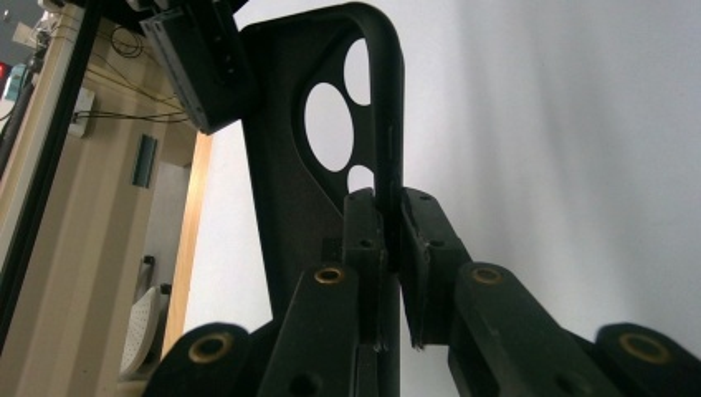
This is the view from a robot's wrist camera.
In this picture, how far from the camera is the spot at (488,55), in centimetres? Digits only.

23.0

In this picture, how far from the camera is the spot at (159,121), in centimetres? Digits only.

150.0

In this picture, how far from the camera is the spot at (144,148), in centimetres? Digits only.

143.2

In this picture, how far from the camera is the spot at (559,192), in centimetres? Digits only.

18.5

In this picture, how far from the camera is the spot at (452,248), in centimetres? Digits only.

7.8

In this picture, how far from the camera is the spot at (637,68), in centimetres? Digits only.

17.4

